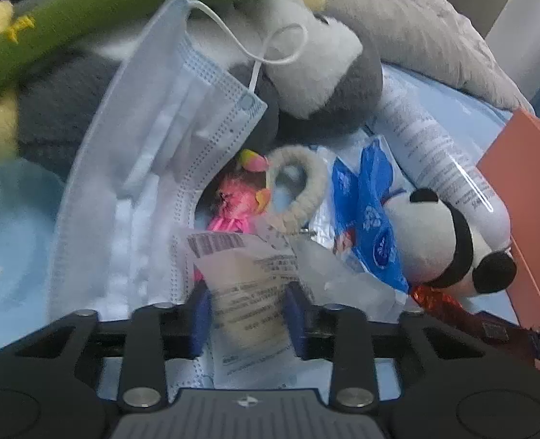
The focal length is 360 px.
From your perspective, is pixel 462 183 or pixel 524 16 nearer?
pixel 462 183

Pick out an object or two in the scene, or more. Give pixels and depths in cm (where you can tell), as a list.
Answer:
- green plush stick (58, 14): 12.4 cm
- blue face mask (164, 135): 15.6 cm
- clear plastic packet (250, 304)
- pink toy (236, 198): 19.6 cm

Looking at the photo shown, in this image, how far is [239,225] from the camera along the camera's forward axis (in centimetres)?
18.6

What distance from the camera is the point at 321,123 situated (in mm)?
250

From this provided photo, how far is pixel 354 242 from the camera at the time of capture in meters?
0.200

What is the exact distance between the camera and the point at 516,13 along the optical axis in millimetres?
1321

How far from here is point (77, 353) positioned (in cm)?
7.0

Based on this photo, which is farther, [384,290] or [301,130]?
[301,130]

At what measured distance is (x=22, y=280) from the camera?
0.145m

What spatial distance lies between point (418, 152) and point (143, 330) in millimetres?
293

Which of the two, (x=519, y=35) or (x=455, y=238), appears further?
(x=519, y=35)

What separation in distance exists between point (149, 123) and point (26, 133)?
58mm

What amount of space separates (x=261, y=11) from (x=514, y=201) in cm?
27.8

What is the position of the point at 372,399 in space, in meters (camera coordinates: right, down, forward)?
(0.020, 0.034, 0.061)

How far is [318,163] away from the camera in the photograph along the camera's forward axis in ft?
0.747

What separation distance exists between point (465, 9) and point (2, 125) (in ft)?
7.142

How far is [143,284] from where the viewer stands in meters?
0.151

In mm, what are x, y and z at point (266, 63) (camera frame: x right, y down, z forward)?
(-2, -98, 214)
